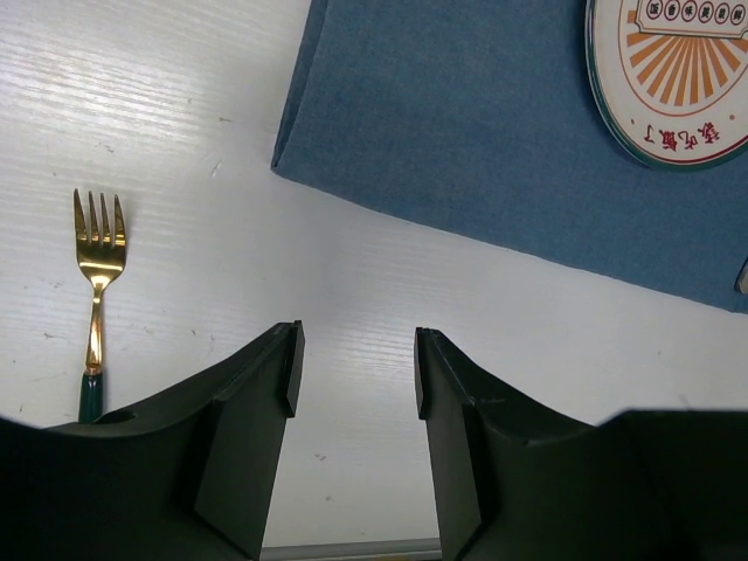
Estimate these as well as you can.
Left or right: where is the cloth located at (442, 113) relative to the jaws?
right

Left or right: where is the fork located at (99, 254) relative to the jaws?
left

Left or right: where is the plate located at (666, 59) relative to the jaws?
right

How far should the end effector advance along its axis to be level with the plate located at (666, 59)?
22.9 cm

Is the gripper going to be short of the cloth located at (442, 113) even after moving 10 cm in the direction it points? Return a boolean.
true

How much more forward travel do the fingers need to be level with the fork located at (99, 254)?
8.4 cm

